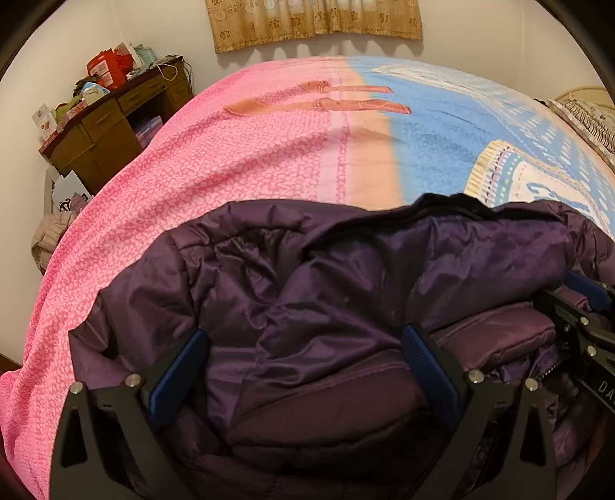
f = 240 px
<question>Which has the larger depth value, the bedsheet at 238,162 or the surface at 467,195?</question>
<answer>The bedsheet at 238,162.</answer>
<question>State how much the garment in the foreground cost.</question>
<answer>Can't tell from the photo.</answer>
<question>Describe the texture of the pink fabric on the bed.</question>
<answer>The pink fabric has a bumpy texture.</answer>
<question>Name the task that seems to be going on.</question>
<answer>Handling or folding a garment on a bed.</answer>
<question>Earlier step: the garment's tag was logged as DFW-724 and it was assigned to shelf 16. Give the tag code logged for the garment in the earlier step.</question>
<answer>DFW-724</answer>
